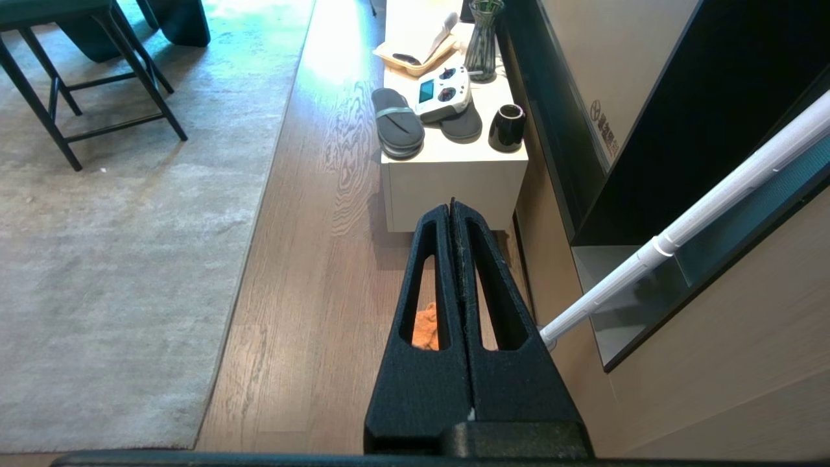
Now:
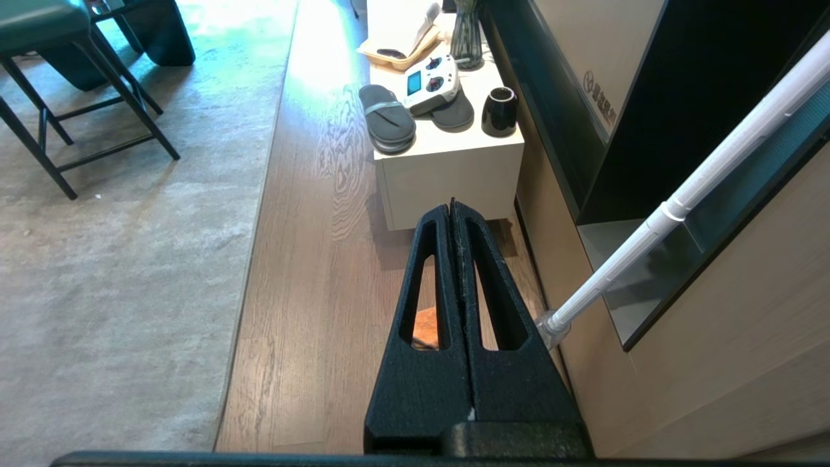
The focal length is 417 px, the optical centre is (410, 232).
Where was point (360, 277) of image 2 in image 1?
[356, 275]
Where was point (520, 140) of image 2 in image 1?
[524, 157]
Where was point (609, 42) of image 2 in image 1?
[619, 76]
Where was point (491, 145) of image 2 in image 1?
[496, 159]
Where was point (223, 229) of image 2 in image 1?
[225, 214]
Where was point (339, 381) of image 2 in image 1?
[327, 375]
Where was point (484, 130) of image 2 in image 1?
[490, 143]
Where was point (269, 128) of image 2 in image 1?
[278, 118]
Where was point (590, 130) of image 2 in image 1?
[592, 157]
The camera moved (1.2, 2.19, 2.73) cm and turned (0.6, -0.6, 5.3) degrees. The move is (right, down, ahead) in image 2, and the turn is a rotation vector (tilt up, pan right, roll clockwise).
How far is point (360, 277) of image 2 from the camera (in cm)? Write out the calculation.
In image 1: (356, 275)
Lens distortion: small
Without the rotation = (356, 275) rotated by (-0.6, 0.6, -5.3) degrees = (365, 284)
Disparity in y = 284 − 277 = 7 px, too small to triangulate
Estimated depth ≈ 131.0 cm
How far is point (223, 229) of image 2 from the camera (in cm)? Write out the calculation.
In image 1: (225, 214)
Lens distortion: small
Without the rotation = (225, 214) rotated by (-0.6, 0.6, -5.3) degrees = (230, 235)
Disparity in x = 230 − 223 = 7 px, too small to triangulate
Estimated depth ≈ 146.9 cm
